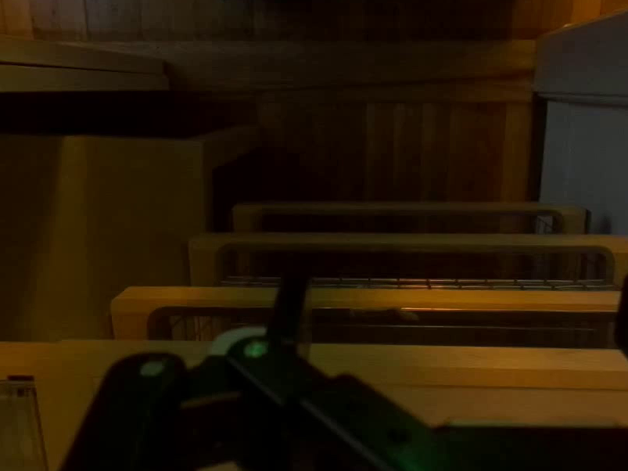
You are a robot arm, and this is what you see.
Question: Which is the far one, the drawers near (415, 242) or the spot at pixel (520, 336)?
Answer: The drawers near (415, 242) is further away.

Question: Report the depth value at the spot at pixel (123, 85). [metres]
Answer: Around 1.130 metres.

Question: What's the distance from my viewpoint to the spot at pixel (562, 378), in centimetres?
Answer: The depth is 40.7 centimetres.

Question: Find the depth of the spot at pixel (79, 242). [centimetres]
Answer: 99.8 centimetres.

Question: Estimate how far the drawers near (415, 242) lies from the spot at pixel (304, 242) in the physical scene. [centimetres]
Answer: Estimated: 16.0 centimetres.

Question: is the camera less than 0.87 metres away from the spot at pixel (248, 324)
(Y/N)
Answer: Y

